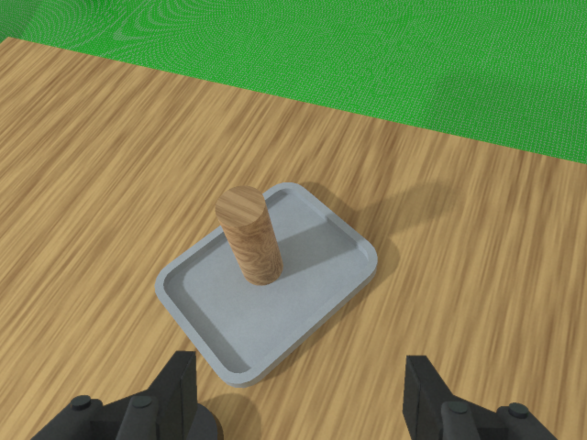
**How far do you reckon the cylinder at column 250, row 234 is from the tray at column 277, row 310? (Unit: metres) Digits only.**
0.080

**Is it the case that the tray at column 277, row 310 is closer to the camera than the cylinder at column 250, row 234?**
no

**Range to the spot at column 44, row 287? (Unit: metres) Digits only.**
0.410

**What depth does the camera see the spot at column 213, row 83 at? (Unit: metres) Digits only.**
0.535

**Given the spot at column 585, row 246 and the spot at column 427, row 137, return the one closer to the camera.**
spot at column 585, row 246

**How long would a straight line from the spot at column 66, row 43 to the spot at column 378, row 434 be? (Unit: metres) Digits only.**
2.152

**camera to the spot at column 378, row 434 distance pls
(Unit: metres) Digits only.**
0.313

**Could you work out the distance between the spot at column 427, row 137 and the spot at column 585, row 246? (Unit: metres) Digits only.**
0.166

